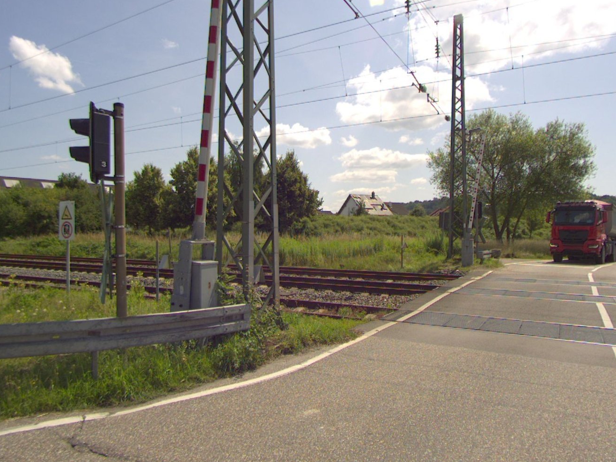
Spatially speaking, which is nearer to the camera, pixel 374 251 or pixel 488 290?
pixel 488 290

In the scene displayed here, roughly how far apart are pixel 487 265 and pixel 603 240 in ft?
39.8

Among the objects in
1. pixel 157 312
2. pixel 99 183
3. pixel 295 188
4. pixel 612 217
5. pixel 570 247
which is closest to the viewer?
pixel 99 183

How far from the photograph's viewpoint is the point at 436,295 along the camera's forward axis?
37.6ft

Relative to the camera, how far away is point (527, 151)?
40.3m

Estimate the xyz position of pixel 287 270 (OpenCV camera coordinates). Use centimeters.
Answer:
(-88, 165, 1974)

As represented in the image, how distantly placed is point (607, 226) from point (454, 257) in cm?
1428

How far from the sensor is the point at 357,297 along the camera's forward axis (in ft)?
39.9

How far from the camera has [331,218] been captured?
175ft

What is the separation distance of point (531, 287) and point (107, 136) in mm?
11801

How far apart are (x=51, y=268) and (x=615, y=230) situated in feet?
112

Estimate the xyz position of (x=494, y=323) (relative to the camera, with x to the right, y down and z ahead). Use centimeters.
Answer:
(336, 160, 850)

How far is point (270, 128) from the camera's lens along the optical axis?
22.5ft

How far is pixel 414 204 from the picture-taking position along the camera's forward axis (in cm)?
6895

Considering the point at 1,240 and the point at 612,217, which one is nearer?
the point at 612,217

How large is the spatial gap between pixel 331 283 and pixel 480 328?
6767 mm

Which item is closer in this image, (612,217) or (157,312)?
(157,312)

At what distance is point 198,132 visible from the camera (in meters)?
5.62

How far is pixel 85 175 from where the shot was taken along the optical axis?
15.3ft

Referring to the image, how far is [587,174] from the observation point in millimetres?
39679

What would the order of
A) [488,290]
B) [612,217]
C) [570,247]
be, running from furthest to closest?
[612,217]
[570,247]
[488,290]

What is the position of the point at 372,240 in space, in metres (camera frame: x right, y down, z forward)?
(3.30, 0.49, 24.04)

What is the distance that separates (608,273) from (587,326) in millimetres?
11079
